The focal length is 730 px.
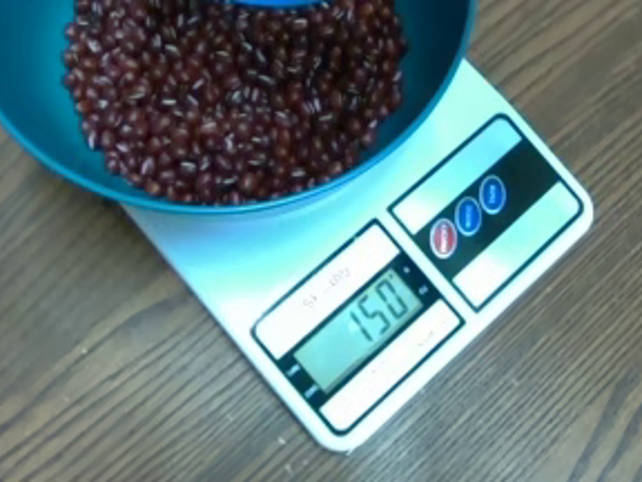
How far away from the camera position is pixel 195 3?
279mm

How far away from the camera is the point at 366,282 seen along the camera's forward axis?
0.952ft

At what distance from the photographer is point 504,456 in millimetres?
293

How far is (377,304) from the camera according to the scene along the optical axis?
0.289m

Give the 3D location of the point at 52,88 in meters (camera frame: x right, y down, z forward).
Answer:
(-0.100, -0.057, 0.270)

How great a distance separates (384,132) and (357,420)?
0.110m

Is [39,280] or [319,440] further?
[39,280]

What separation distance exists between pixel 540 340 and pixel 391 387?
0.070 metres

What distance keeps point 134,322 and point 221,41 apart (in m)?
0.119

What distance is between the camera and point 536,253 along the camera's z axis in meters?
0.299

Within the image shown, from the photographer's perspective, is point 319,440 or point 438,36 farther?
point 319,440

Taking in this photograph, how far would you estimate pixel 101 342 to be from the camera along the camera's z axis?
0.985ft

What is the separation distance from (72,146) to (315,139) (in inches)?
3.43

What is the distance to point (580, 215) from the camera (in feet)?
0.996

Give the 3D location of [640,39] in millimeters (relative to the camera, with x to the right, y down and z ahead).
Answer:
(156, -98, 341)

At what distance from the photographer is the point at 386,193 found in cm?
29.7

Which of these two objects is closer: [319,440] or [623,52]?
[319,440]

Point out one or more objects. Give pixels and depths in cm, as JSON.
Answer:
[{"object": "scale", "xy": [520, 257], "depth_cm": 29.8}]
